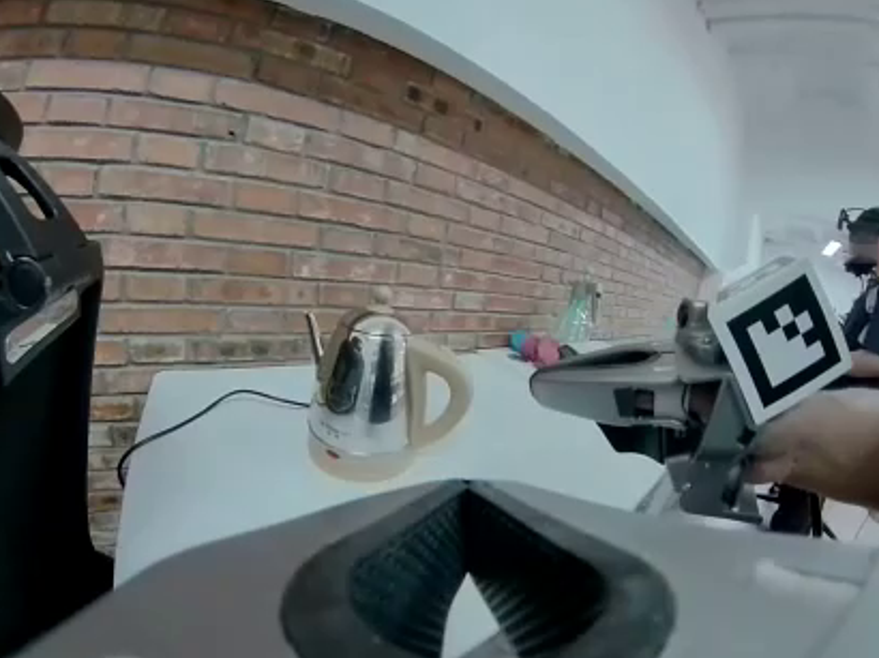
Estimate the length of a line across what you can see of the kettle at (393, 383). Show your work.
Actual span ≈ 18.5 cm
Opposite edges: (319, 384), (469, 382)
Span in the image = sqrt((469 - 319)^2 + (384 - 382)^2) = 150 px
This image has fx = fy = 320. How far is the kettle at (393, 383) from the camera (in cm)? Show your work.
Distance = focal length * actual span / span in the image = 320 * 18.5 / 150 = 39.5 cm
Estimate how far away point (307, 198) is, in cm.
58.1
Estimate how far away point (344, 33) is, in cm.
50.5
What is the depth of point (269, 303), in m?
0.59
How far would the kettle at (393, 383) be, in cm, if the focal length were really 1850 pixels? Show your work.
Distance = focal length * actual span / span in the image = 1850 * 18.5 / 150 = 228.2 cm
